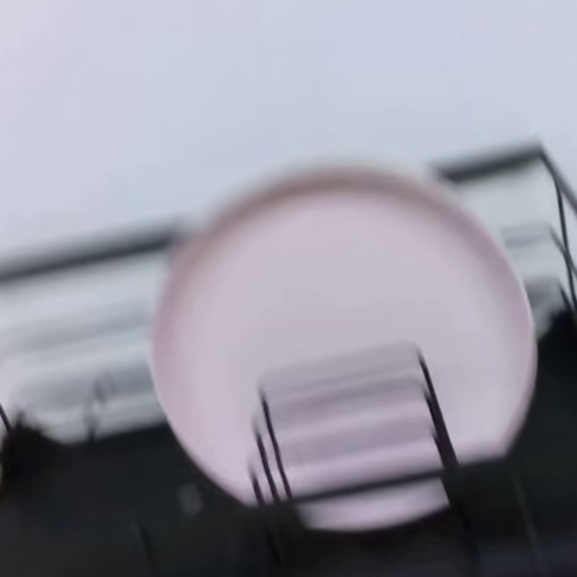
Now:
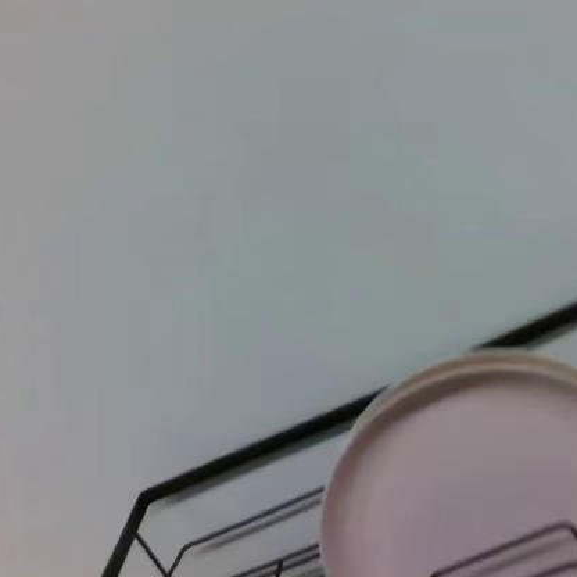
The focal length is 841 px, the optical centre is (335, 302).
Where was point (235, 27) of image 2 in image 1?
out of view
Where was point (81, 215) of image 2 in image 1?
out of view
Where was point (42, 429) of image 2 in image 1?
out of view
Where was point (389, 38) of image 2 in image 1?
out of view
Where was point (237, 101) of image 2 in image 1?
out of view
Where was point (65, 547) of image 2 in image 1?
out of view
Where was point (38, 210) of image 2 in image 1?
out of view
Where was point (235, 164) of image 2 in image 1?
out of view
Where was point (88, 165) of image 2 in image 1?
out of view
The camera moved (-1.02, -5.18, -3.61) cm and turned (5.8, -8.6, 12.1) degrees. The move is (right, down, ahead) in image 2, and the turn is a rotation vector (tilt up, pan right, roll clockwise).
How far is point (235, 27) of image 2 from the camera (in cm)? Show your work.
Match in image 1: out of view, so can't triangulate
Depth by eye ≈ 51.0 cm
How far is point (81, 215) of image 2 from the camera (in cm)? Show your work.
Match in image 1: out of view, so can't triangulate
Depth by eye ≈ 56.1 cm
